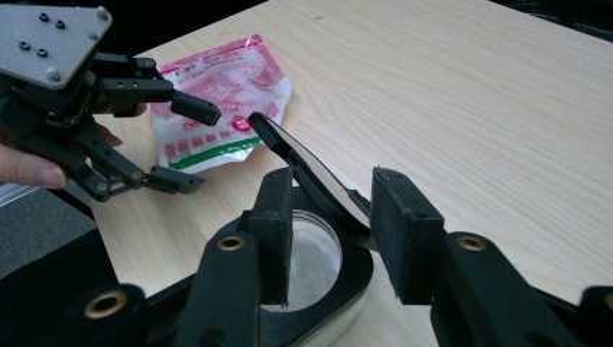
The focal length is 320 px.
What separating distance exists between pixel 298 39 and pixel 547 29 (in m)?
0.34

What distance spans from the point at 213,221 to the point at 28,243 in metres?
1.10

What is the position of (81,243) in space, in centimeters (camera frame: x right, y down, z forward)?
(-28.4, 8.9, 39.6)

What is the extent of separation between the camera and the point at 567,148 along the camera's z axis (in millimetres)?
297

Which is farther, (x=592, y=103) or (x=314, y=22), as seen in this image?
(x=314, y=22)

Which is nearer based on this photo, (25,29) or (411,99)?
(25,29)

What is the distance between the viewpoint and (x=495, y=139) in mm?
310

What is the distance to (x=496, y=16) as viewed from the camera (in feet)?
1.47

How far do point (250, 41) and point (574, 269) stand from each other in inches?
16.12

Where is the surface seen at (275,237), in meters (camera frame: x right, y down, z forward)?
(-0.007, 0.015, 0.075)

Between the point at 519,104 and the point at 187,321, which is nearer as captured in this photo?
the point at 187,321

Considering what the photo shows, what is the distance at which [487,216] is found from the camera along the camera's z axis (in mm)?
261

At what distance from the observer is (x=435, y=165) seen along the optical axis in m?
0.30

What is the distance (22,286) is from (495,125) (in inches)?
21.20

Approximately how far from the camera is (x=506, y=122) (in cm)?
32.3

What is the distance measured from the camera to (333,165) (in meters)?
0.30

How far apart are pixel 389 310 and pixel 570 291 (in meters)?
0.13

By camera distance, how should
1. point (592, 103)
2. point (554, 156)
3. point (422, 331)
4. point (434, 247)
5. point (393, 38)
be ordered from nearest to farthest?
1. point (434, 247)
2. point (422, 331)
3. point (554, 156)
4. point (592, 103)
5. point (393, 38)

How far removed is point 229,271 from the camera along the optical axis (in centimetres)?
6.1

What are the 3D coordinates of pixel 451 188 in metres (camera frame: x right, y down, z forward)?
(0.130, 0.014, 0.279)

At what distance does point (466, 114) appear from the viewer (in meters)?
0.33

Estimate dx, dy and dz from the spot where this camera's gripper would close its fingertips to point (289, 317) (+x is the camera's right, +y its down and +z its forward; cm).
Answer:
(-1.6, 6.1, 3.5)

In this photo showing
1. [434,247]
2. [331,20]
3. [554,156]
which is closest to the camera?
[434,247]

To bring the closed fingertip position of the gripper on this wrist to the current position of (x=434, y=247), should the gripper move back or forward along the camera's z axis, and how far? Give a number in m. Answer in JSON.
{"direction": "back", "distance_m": 0.038}

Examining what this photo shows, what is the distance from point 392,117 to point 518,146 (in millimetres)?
123

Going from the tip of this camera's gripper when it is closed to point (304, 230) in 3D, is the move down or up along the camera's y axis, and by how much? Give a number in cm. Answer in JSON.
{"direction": "down", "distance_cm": 2.7}

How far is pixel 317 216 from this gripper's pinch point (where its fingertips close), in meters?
0.07
